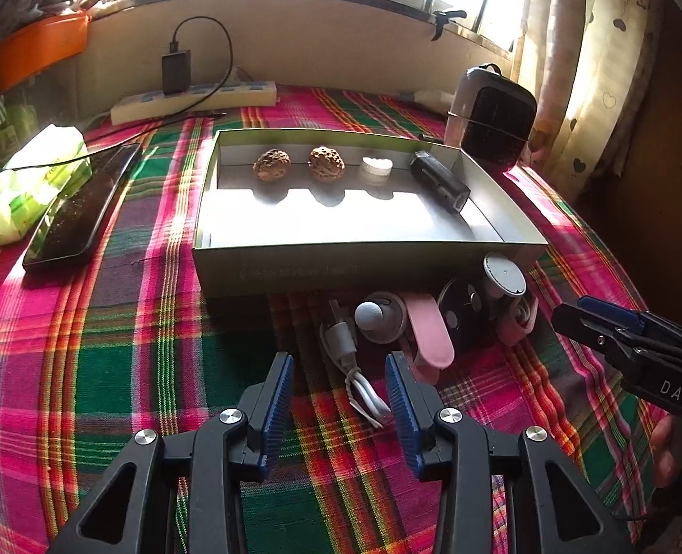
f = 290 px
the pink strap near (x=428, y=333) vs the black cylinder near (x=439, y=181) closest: pink strap
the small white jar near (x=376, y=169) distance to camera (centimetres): 23.5
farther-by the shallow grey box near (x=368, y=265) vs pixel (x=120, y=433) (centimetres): 6.3
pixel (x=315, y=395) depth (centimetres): 12.4
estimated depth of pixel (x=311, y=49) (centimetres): 42.0
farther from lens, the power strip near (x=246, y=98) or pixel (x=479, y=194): power strip near (x=246, y=98)
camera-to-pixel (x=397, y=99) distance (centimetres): 51.7
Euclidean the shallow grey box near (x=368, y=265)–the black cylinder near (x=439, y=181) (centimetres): 13.4
